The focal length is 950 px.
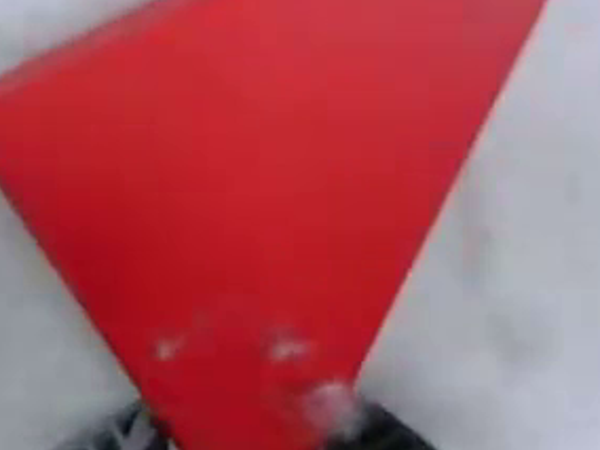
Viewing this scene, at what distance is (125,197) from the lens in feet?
0.344

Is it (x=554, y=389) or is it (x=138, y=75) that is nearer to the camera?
(x=138, y=75)

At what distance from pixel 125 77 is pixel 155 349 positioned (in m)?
0.033

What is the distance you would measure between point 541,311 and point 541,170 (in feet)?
0.060

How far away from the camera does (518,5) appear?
0.322ft

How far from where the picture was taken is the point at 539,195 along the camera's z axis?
0.109 metres

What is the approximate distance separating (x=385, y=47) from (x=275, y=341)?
0.036 metres

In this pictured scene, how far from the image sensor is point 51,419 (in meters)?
0.120

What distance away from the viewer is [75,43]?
0.099 meters

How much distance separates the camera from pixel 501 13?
0.099 meters

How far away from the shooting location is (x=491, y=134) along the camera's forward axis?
106 mm

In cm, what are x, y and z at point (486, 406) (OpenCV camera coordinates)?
(2.3, 2.3, 12.1)

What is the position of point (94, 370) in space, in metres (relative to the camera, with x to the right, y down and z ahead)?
(-0.026, 0.018, 0.118)

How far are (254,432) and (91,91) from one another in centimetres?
4.6

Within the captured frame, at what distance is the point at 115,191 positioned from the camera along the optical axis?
0.105m

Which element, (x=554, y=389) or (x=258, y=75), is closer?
(x=258, y=75)

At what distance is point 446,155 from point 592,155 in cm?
1.6

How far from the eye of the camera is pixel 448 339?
0.117 m

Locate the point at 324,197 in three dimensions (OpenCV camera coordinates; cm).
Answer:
(0.3, -0.3, 10.4)
